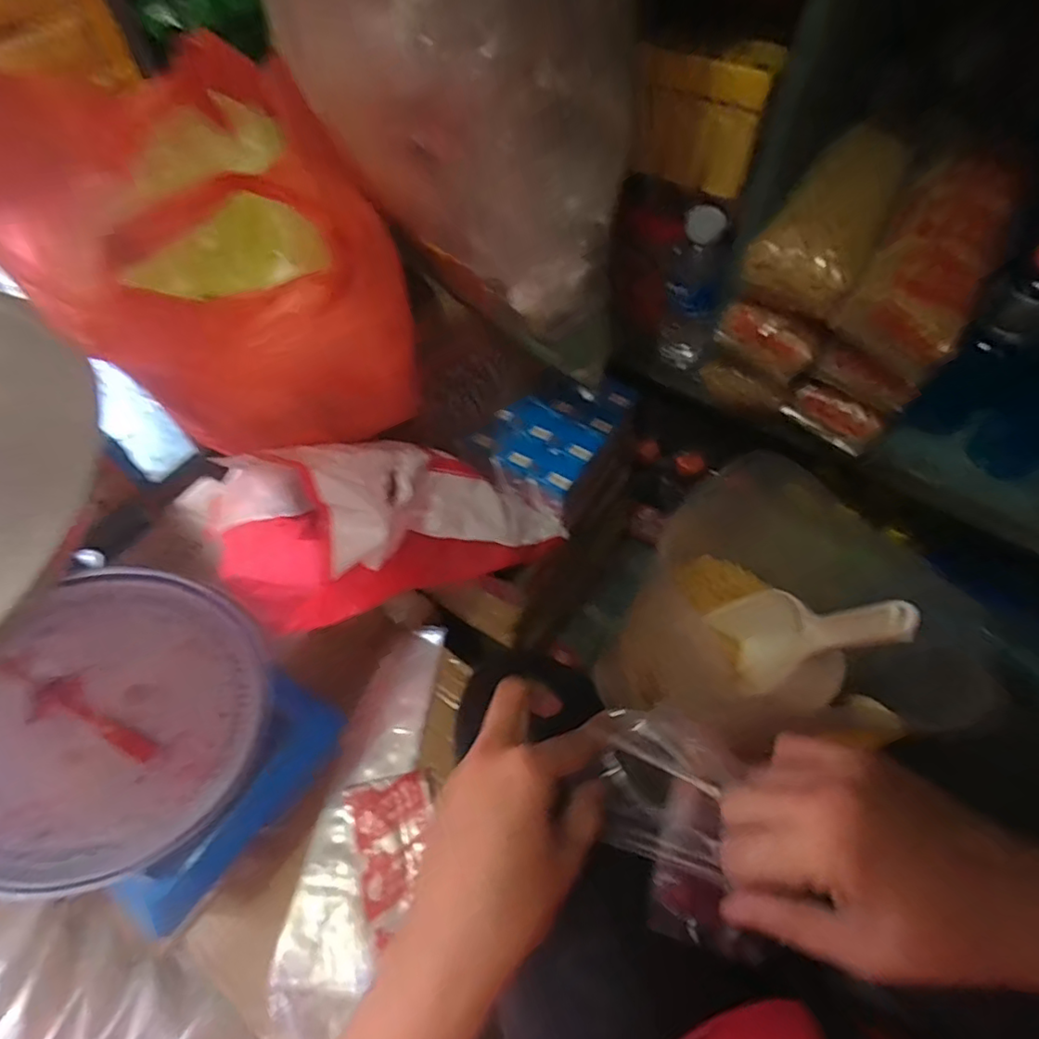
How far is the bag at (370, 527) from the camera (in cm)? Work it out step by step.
Edges: (227, 592), (533, 497)
Actual span ≈ 28.0 cm
Span in the image = √((533 - 227)² + (592 - 497)²) = 320 px
Focal length ≈ 580 px
Distance from the camera = focal length · actual span / span in the image = 580 · 28.0 / 320 = 50.8 cm
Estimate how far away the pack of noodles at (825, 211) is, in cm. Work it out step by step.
Edges: (895, 136), (767, 307)
Actual span ≈ 17.9 cm
Span in the image = √((895 - 767)² + (307 - 136)²) = 214 px
Distance from the camera = focal length · actual span / span in the image = 580 · 17.9 / 214 = 48.5 cm
